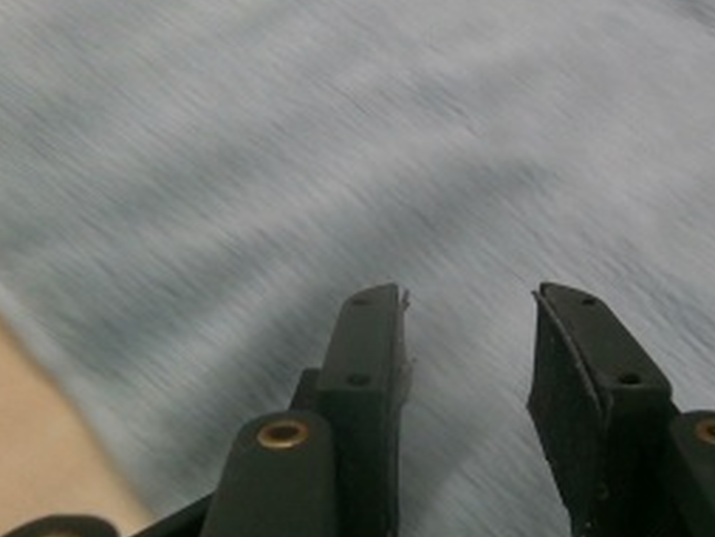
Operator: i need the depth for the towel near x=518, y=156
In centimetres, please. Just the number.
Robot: 17.4
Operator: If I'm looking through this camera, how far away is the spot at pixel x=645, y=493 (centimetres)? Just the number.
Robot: 7.2
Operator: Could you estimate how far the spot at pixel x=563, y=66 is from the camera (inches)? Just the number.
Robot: 8.0
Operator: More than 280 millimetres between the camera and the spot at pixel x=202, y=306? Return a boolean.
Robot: false
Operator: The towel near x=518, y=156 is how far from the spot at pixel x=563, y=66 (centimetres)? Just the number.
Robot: 5.1
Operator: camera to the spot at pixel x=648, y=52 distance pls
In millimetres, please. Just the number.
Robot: 216
